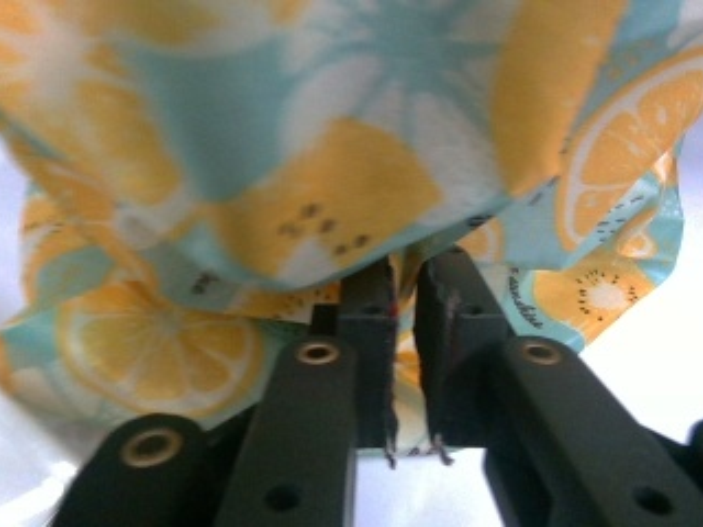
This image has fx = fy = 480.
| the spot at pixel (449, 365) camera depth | 7.6 cm |
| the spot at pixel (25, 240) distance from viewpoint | 12.7 cm |
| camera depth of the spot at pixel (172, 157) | 6.2 cm |
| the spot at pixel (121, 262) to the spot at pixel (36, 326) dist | 2.2 cm |
